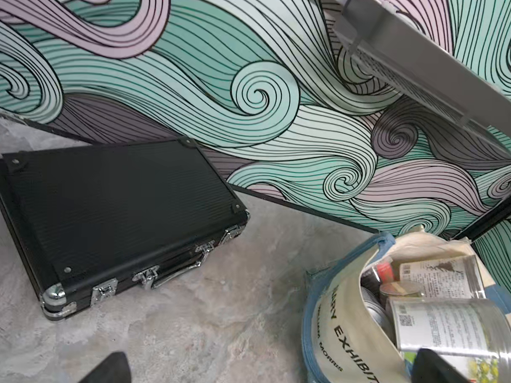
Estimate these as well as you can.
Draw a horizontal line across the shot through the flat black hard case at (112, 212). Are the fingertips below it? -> Yes.
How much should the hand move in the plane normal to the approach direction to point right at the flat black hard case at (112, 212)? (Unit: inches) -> Left 8.1 in; down 3.7 in.
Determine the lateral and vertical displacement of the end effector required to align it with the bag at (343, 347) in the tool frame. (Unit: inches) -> Right 3.1 in; down 7.0 in.
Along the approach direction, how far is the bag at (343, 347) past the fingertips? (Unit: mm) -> ~138 mm.
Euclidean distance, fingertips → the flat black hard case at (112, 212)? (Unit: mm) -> ~345 mm.
